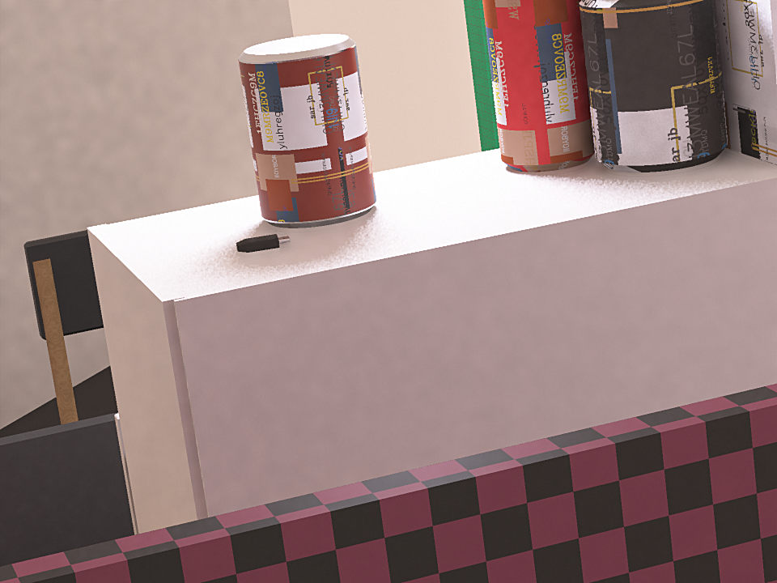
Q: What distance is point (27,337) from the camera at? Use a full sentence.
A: Seen from the camera, point (27,337) lies at a depth of 538 centimeters.
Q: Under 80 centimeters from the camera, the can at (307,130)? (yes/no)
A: no
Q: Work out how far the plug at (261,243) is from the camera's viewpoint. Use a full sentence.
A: The distance from the camera to the plug at (261,243) is 128 centimeters.
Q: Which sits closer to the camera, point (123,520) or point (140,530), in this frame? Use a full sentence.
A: Depth-wise, of point (123,520) and point (140,530), the nearer is point (140,530).
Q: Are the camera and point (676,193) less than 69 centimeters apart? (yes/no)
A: no
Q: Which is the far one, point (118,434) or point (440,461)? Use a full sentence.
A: Of point (118,434) and point (440,461), the camera is farther from point (118,434).
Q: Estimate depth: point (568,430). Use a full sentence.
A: As far as I can tell, point (568,430) is 128 centimeters from the camera.
